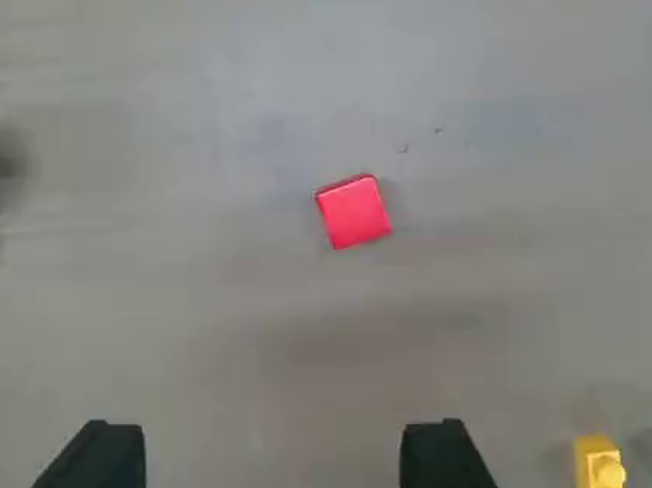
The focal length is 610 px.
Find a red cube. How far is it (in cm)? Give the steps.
Pixel: (350, 205)
Edge pixels: (344, 181), (364, 243)
Apparent size = √((364 - 344)² + (243 - 181)²) = 65 px
Physical size ≈ 5.4 cm
Depth = focal length · physical size / apparent size = 610 · 5.4 / 65 = 50.7 cm
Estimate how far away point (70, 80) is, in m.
0.575
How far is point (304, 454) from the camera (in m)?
0.627
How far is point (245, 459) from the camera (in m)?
0.630
